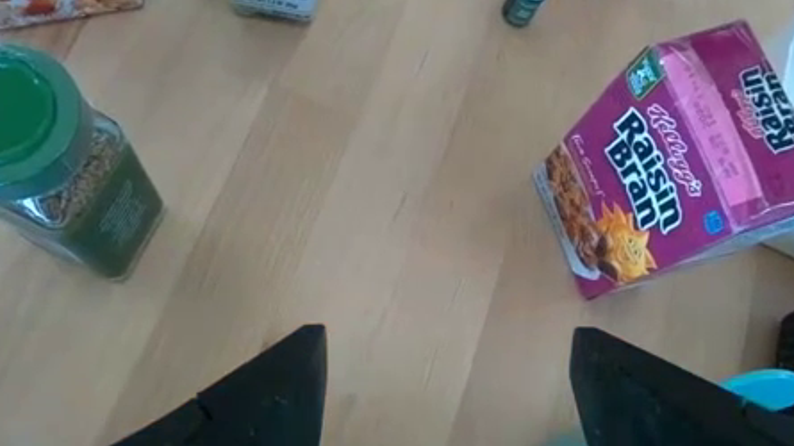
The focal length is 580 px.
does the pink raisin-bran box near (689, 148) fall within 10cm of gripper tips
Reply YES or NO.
NO.
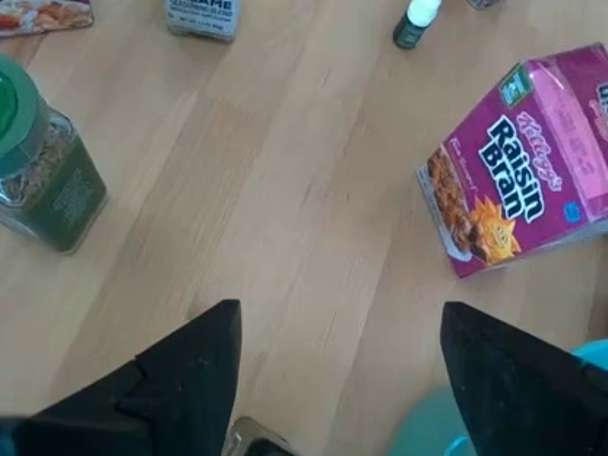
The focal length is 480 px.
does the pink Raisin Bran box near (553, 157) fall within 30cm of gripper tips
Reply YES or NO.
YES.
